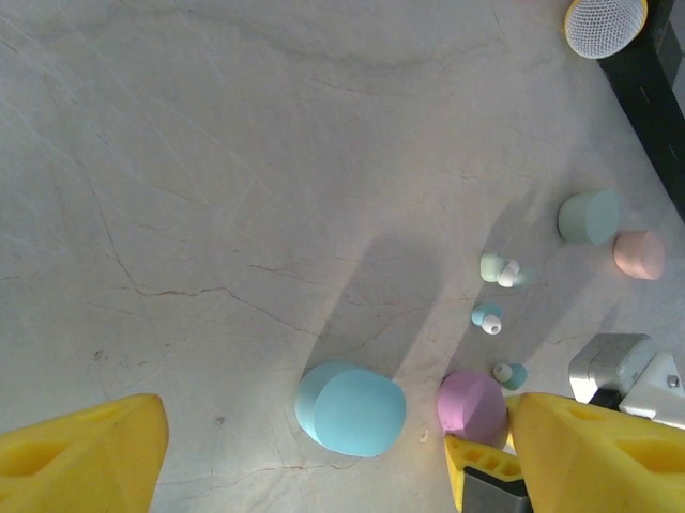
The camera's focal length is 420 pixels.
**At what distance from the camera does the teal earbud seen at [511, 374] appear? Give it in millimeters. Reply in plain English.**
Close to 295 mm.

**From the camera's point of view, is the light-blue case seen at [350, 408] more than 300 mm away?**
no

**please estimate depth for the purple case seen at [471, 406]
Give it in millimeters. Reply in plain English.**
Roughly 251 mm.

**As seen in the photo, which lies farther from the camera: the spot at pixel [106, 63] or the spot at pixel [453, 415]? Reply in plain English.**
Looks like the spot at pixel [453, 415].

**Depth reading at the spot at pixel [346, 487]? Give it in millimeters. Reply in plain English.**
It's 232 mm away.

**Checking: how far is the spot at pixel [547, 404] from my camera right now? Give it in millimeters. Reply in plain English.**
I'd estimate 81 mm.

**Depth check: which is nearer the camera, the spot at pixel [78, 154] or the spot at pixel [591, 229]? Reply in plain English.**
The spot at pixel [78, 154].

**How far is it from the teal earbud seen at [511, 374] over to the light-blue case seen at [350, 408]? Give it in millimeters. Reply in plain English.**
That's roughly 152 mm.

